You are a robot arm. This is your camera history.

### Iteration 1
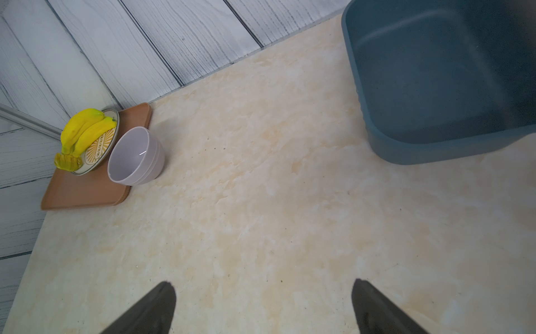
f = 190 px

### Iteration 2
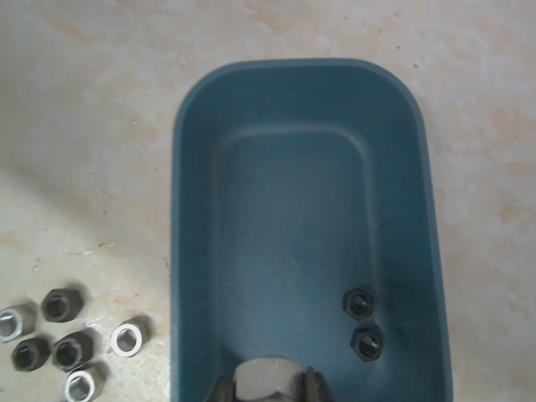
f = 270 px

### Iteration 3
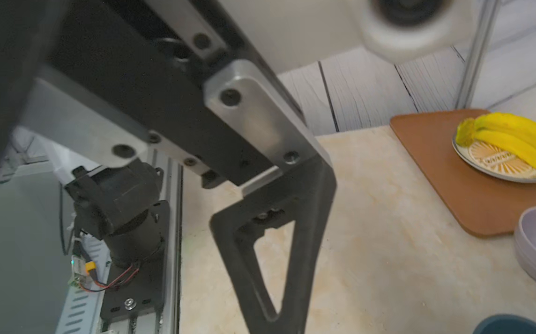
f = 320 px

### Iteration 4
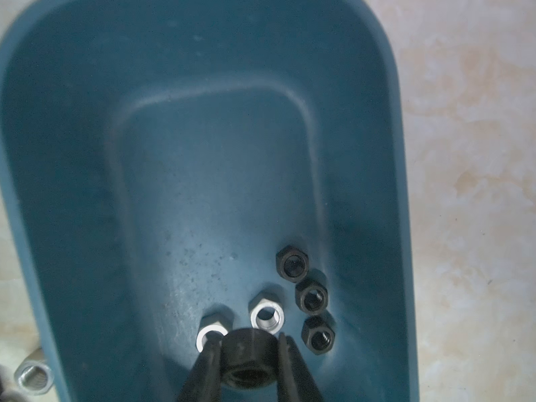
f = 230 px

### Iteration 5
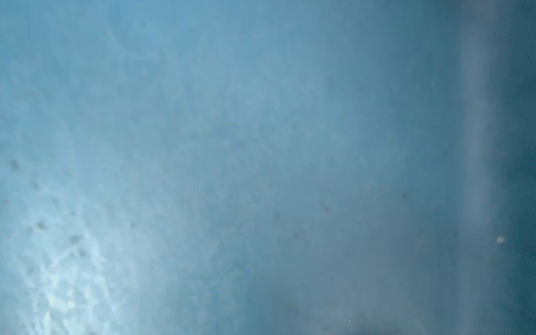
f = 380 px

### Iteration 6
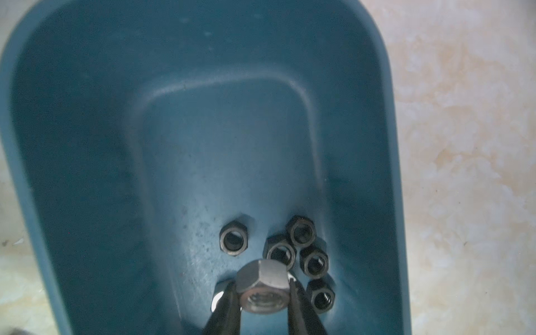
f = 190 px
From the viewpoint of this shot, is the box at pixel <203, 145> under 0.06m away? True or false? false
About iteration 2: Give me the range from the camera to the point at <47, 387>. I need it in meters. approx. 0.209m
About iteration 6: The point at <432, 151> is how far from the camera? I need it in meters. approx. 0.167m
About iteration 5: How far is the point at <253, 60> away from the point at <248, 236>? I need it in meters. approx. 0.034m
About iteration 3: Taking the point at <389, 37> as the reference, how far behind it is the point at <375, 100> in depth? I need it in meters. approx. 0.674m
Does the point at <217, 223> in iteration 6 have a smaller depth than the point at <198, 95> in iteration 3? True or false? false
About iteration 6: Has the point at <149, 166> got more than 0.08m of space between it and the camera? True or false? true
